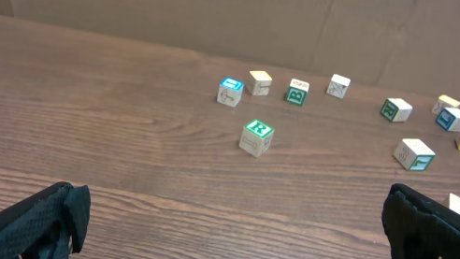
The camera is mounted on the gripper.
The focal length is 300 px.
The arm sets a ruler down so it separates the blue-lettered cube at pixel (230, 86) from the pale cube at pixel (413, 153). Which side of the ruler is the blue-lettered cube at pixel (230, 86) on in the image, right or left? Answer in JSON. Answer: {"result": "left"}
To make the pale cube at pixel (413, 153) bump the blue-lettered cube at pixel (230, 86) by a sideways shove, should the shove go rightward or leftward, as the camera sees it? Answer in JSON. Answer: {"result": "leftward"}
